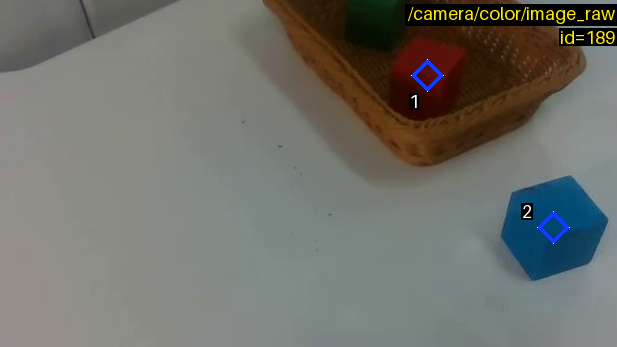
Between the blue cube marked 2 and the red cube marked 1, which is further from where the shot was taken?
The red cube
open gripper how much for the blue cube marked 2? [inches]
3.0 inches
